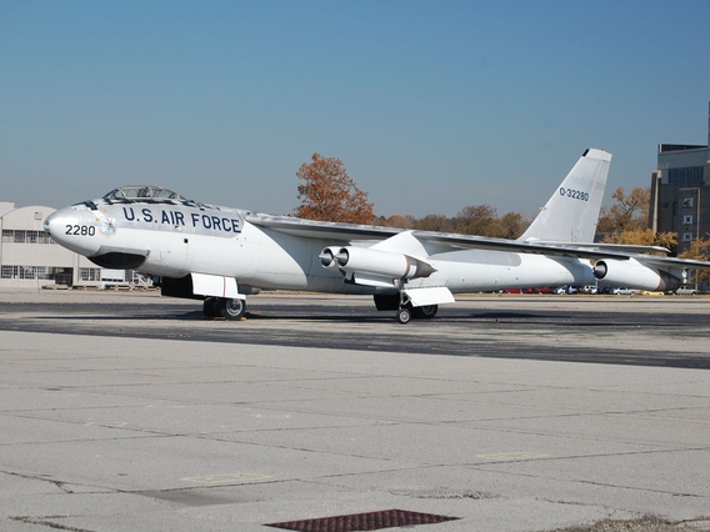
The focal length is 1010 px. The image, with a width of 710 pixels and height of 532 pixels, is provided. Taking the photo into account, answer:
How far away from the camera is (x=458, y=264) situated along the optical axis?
117ft

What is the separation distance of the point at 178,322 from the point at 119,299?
29077mm

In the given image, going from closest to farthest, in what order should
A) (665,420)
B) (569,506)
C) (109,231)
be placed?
(569,506) < (665,420) < (109,231)

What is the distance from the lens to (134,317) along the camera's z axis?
3357 cm

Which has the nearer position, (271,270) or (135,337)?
(135,337)

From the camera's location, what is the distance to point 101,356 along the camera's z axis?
17.8m

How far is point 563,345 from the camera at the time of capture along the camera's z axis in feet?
75.8

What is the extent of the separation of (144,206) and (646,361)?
54.7 feet

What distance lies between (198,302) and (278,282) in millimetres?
21505

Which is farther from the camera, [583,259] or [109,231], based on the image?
[583,259]

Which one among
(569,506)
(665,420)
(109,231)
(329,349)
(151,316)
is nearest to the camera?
(569,506)

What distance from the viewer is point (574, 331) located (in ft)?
95.7

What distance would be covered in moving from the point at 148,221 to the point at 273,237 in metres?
4.56

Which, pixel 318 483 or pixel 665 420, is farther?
pixel 665 420

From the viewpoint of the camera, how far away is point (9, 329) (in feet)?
85.5

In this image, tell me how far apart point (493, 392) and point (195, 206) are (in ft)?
64.3

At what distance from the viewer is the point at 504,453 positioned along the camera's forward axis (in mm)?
8738

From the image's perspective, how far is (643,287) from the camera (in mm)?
35962

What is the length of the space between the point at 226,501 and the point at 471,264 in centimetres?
2964

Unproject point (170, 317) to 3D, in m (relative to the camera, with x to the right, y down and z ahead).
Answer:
(-6.17, 1.74, 33.81)

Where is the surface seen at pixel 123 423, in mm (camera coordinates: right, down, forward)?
(-2316, 1579, 10094)

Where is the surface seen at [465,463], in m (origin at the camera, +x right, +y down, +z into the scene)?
(0.91, 1.62, 8.26)

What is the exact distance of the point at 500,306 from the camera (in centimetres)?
5268
